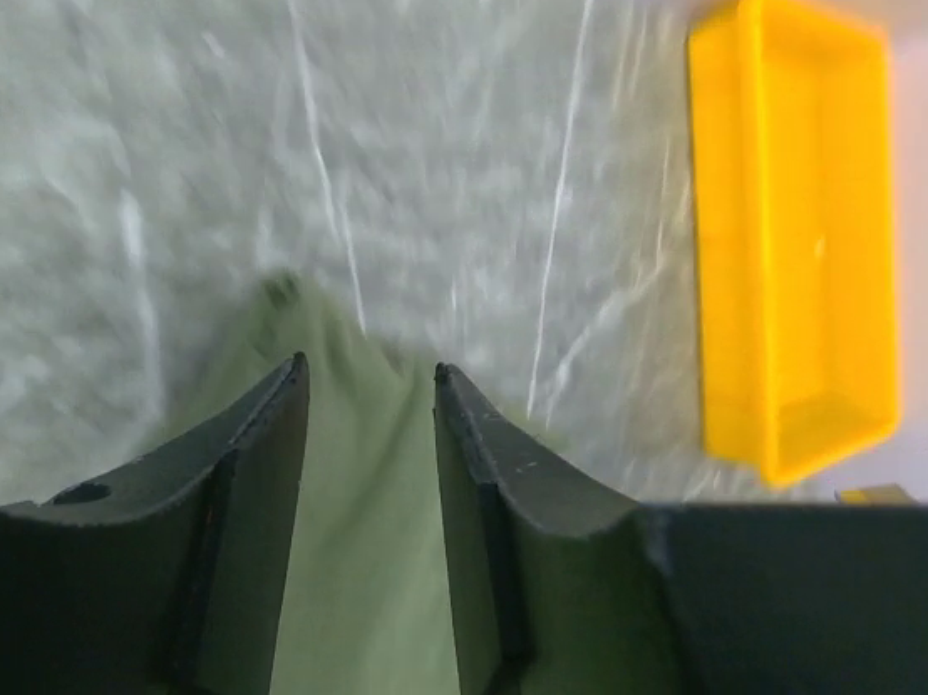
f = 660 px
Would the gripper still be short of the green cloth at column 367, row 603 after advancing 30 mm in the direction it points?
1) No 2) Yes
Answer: 1
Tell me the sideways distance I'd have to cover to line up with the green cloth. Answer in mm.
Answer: left 10 mm
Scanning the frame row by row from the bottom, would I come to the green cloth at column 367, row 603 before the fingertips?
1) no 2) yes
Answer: 2
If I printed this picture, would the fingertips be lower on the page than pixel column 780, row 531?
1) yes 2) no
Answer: 2
